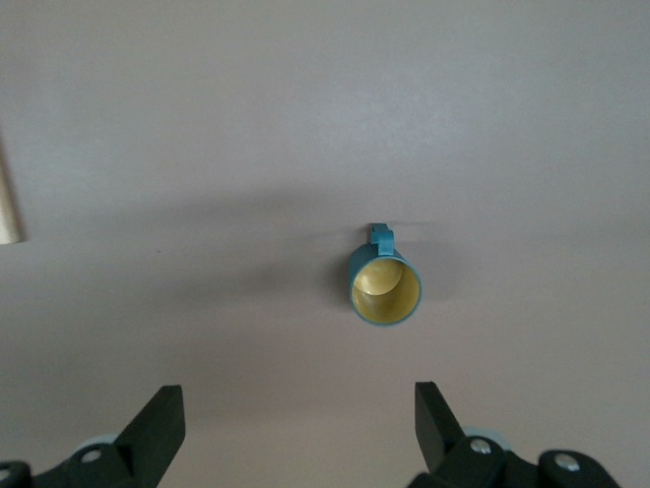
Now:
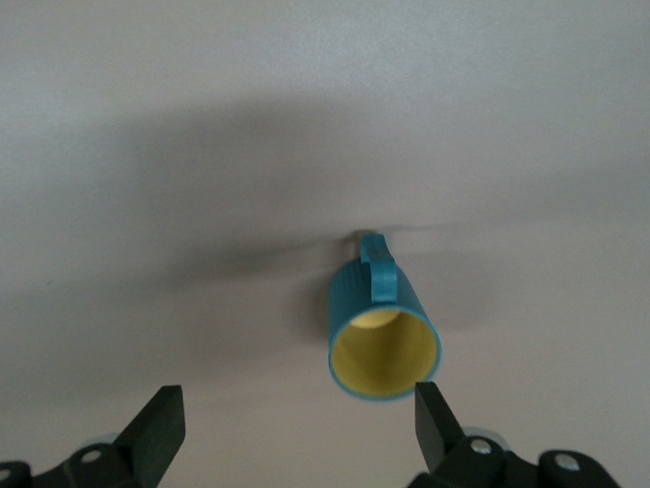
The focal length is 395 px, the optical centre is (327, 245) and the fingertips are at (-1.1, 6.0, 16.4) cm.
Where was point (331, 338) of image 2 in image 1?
[352, 277]
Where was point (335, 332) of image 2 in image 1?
[355, 273]
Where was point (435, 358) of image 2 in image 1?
[418, 295]
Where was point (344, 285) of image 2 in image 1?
[360, 253]
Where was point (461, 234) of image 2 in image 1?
[440, 229]
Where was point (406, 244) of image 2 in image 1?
[402, 234]
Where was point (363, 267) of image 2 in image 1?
[372, 245]
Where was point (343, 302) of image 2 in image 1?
[359, 259]
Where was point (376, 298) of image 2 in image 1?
[381, 253]
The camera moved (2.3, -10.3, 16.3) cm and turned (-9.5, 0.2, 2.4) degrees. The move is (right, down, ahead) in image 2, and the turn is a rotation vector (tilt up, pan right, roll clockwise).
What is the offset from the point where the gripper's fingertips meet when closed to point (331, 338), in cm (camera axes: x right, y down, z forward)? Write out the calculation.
In image 1: (352, 277)
Lens distortion: small
Corrected for the turn = (352, 277) rotated by (9.5, -0.2, -2.4) degrees = (351, 210)
Parallax in y = 210 - 338 = -128 px
Pixels from centre = 210 - 245 = -35 px
Depth = (focal length × move down - pixels from centre × move ahead) / parallax = (395 × (-10.3) - (-35) × 16.3) / (-128) = (-4068.5 - (-570.5)) / (-128) = -3498 / (-128) = 27.3 cm
Right of the camera = (x - centre x) × depth / focal length = (331 - 327) × 27.3 / 395 = 0.3 cm
Down from the camera = (y - centre y) × depth / focal length = (338 - 245) × 27.3 / 395 = 6.4 cm
From the fingertips = (right, down, depth) - fingertips = (0.3, 6.4, 27.3) - (-1.1, 6.0, 16.4) = (1.4, 0.4, 10.9) cm
Between the fingers? no
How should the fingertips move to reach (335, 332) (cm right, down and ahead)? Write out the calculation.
In image 1: (355, 273)
Lens distortion: small
Corrected for the turn = (355, 273) rotated by (9.5, -0.2, -2.4) degrees = (353, 206)
Parallax in y = 206 - 332 = -126 px
Pixels from centre = 206 - 245 = -39 px
Depth = (focal length × move down - pixels from centre × move ahead) / parallax = (395 × (-10.3) - (-39) × 16.3) / (-126) = (-4068.5 - (-635.7)) / (-126) = -3432.8 / (-126) = 27.2 cm
Right of the camera = (x - centre x) × depth / focal length = (335 - 327) × 27.2 / 395 = 0.6 cm
Down from the camera = (y - centre y) × depth / focal length = (332 - 245) × 27.2 / 395 = 6.0 cm
From the fingertips = (right, down, depth) - fingertips = (0.6, 6.0, 27.2) - (-1.1, 6.0, 16.4) = (1.7, 0.0, 10.8) cm
Between the fingers? no
